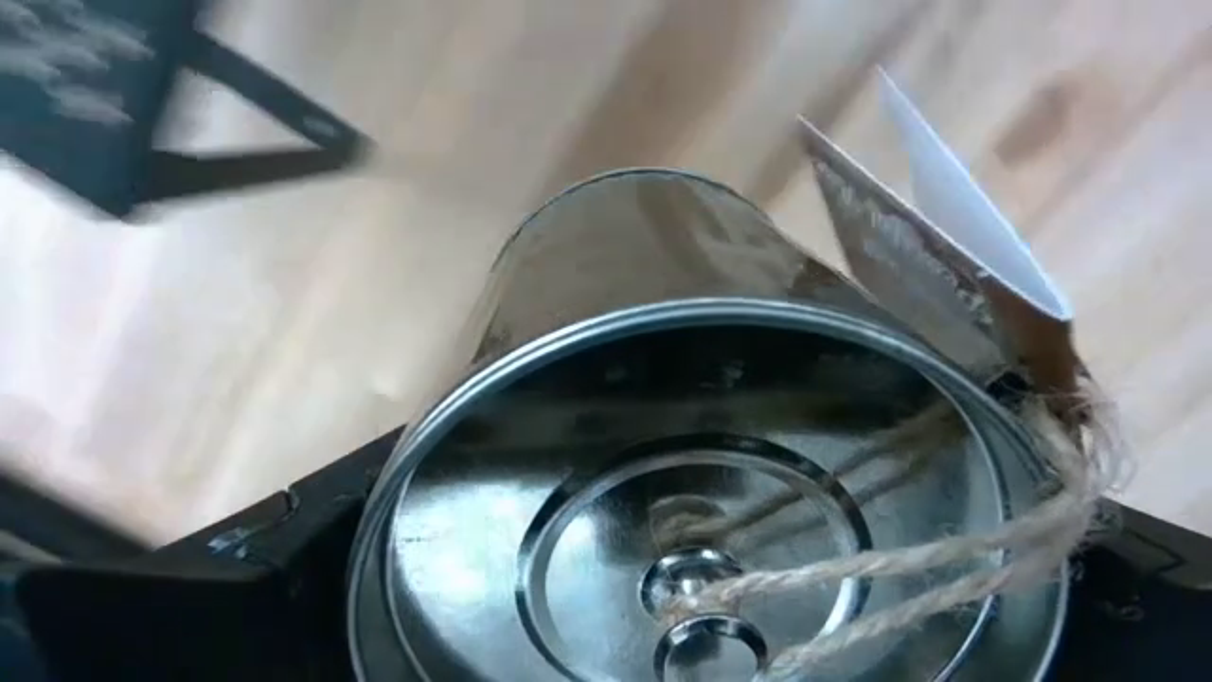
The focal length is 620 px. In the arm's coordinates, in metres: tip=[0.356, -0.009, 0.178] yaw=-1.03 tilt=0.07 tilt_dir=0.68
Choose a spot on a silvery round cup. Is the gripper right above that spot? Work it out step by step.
Silvery round cup: pixel (701, 472)
Spot straight below the gripper: (666, 455)
Offset right in the image: about 0.001 m
Offset up in the image: about 0.012 m (measured parallel to the ground, though from here the point appears below the landing spot)
Image right, in the arm's axes = (cos(yaw), sin(yaw)) = (cos(-1.03), sin(-1.03)) = (0.515, -0.857)
Image up, in the arm's axes = (-sin(yaw), cos(yaw)) = (0.857, 0.515)
Move = offset right * image right + offset up * image up = 0.001 * (0.515, -0.857) + 0.012 * (0.857, 0.515) = (0.011, 0.005) m
New position = tip + move = (0.356, -0.009) + (0.011, 0.005) = (0.367, -0.004) m
Distance to move = sqrt(0.011^2 + 0.005^2) = 0.012 m
Lined up (within 0.02 m)? 0.012 < 0.02, so yes
